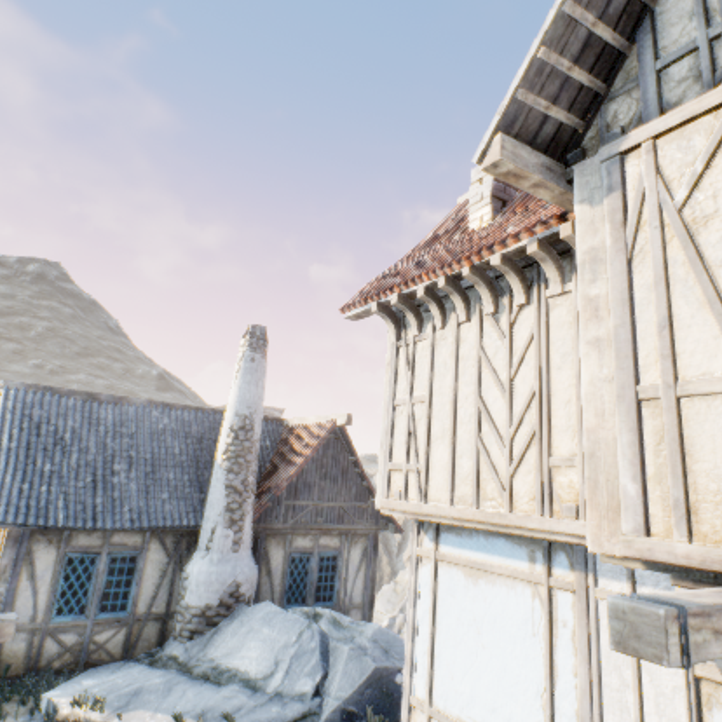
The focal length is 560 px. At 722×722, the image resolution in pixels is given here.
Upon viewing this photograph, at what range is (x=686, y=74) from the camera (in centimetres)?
388

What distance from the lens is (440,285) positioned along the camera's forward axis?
7.11 meters

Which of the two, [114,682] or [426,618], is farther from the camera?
[114,682]

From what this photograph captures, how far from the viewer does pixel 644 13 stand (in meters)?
4.24

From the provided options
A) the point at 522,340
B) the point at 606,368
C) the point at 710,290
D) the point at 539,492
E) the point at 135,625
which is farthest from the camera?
the point at 135,625

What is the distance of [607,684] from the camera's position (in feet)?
18.0

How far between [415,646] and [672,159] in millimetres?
6926

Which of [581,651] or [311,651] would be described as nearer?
[581,651]

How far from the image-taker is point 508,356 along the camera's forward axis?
21.0ft

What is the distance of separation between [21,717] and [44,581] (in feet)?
8.26

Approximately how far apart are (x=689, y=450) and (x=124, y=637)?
44.9 ft

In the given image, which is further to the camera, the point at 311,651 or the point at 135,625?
the point at 135,625

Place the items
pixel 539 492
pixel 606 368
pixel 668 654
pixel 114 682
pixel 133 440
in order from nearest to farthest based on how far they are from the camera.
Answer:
pixel 668 654
pixel 606 368
pixel 539 492
pixel 114 682
pixel 133 440

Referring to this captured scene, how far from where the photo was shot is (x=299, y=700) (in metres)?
10.9

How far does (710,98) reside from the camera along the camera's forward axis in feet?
11.2

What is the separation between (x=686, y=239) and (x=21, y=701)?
532 inches

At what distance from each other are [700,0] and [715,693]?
15.3ft

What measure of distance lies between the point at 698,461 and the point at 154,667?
1303cm

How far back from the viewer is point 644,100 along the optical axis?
4.14m

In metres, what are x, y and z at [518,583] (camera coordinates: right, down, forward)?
(1.84, 2.50, 6.60)

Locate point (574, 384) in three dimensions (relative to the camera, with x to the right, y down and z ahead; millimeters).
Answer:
(2180, 212, 5569)

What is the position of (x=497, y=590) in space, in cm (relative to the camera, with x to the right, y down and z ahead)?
(166, 266, 686)

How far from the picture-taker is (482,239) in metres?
7.01
